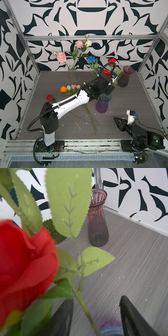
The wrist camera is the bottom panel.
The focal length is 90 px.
alignment offset from the gripper's centerline to the mauve vase at (97, 219) = 1.1 centimeters to the right and 2.1 centimeters up
axial distance tip to the mauve vase at (97, 219) = 30.3 centimeters
